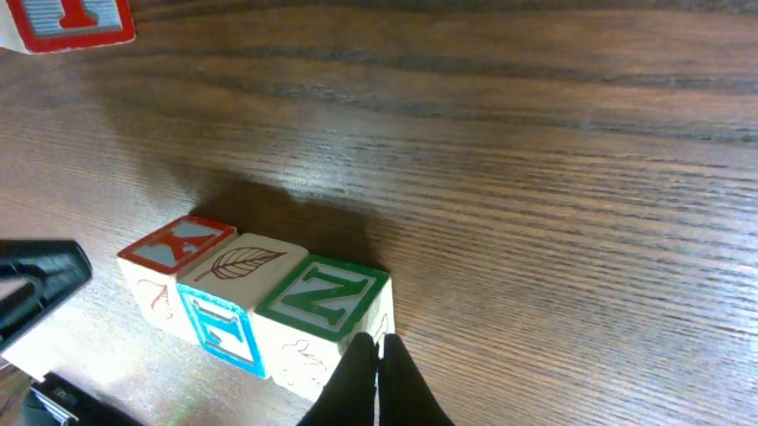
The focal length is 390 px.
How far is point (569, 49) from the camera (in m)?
0.070
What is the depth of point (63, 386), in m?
0.415
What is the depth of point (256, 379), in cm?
19.3
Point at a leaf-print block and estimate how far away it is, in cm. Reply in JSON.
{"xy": [230, 283], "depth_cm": 11.1}
